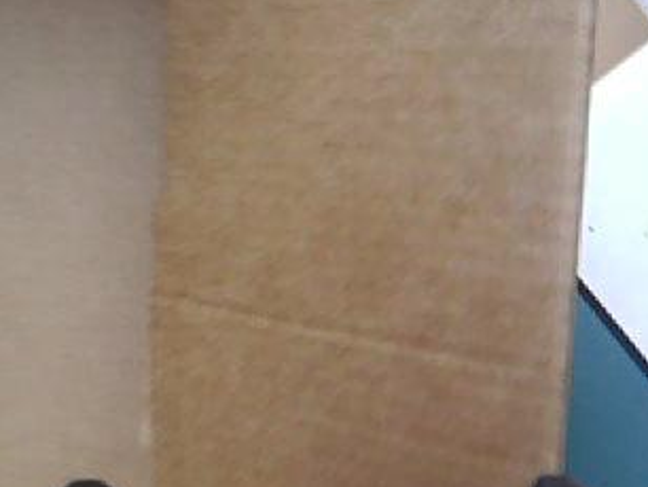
What's the depth of the spot at (5, 250) in this frame, in centimetres?
28.3 cm

What's the distance from my viewpoint to the spot at (75, 485), in centimetres?
11.7 cm

what is distance of the spot at (109, 257) to the camera
(Unit: centimetres)
28.0 cm

Compared with the spot at (615, 464), is the spot at (642, 94) farther from the camera?
yes

Could you tell me how far apart the spot at (642, 94) and the spot at (615, 464) really are, in centimetres?
15.5 cm

